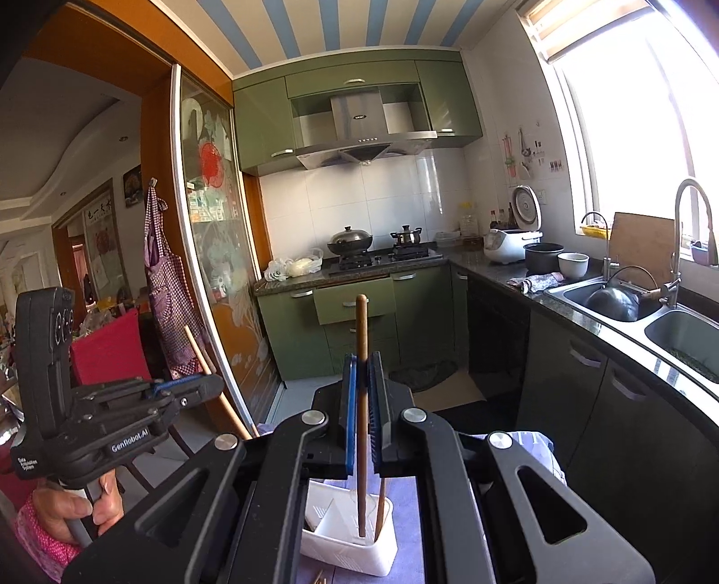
camera proximity the surface at column 494, row 173 vs the surface at column 425, row 170 ... surface at column 494, row 173
nearer item, the surface at column 450, row 172 vs the surface at column 343, row 319 ... surface at column 343, row 319
the surface at column 566, row 340 depth estimate (m) ... 0.6
the surface at column 259, row 307 distance from lens (m) ... 1.8
distance from camera to the surface at column 484, row 196 (m) ... 1.9
